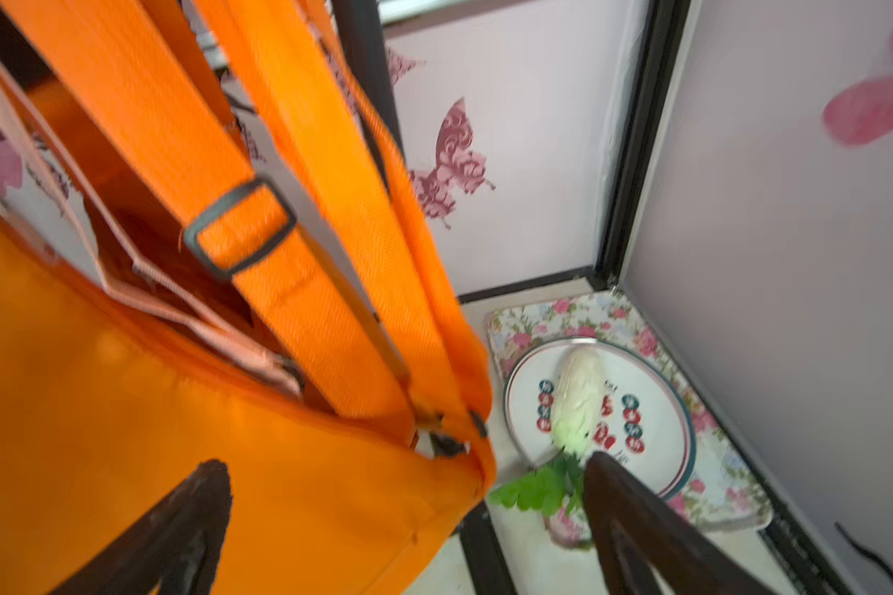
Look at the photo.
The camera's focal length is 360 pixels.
I need to center on the white plate located at [522, 409]. Shift left or right?
[A] left [B] right
[B] right
Depth of the white plate located at [522, 409] from the viewer?
[A] 1.44 m [B] 0.99 m [C] 0.69 m [D] 0.47 m
[D] 0.47 m
